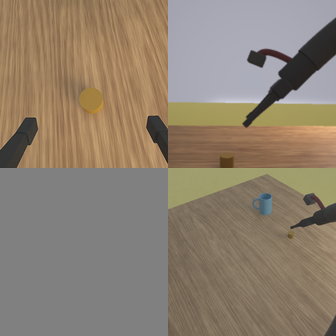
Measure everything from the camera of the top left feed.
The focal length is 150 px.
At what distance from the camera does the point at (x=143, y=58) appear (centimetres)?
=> 22.8
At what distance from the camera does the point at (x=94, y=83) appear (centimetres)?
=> 22.5
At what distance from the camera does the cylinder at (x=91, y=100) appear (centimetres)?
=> 19.2
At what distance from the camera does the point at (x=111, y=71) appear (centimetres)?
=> 22.8
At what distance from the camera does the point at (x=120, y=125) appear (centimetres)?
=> 19.9
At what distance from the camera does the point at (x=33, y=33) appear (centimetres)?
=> 27.3
